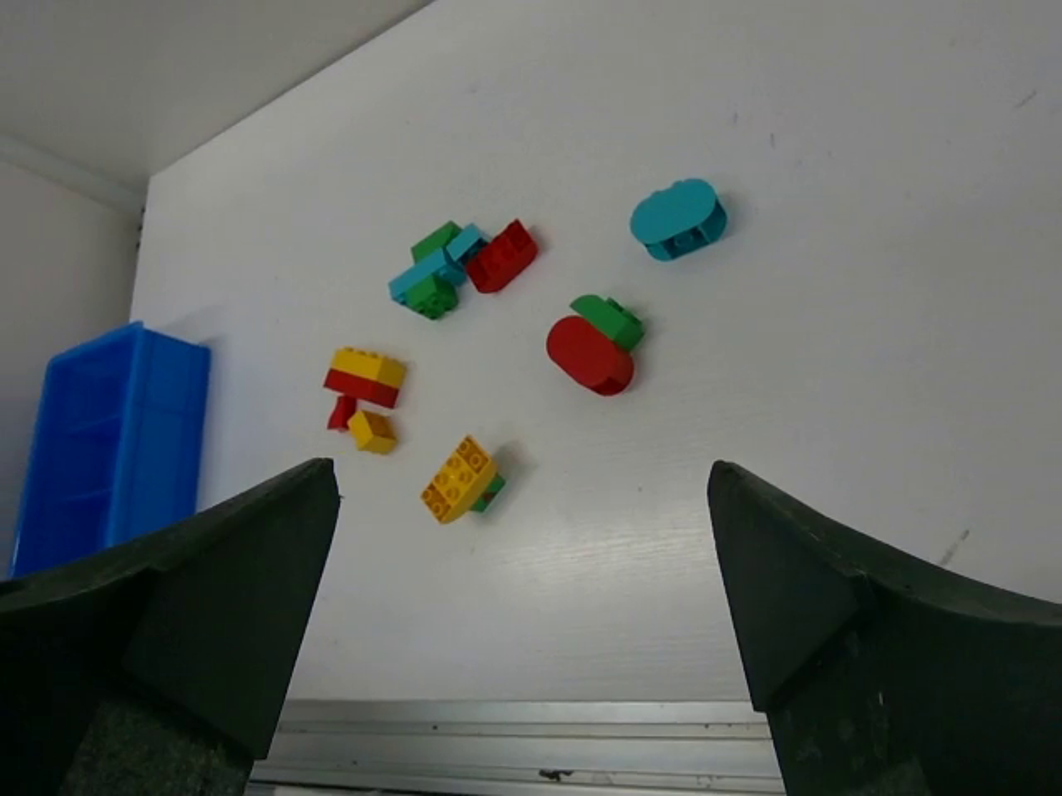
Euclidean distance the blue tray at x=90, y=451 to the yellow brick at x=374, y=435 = 47.1 cm.
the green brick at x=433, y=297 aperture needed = 3.7 cm.
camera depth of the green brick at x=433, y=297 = 55.8 cm.
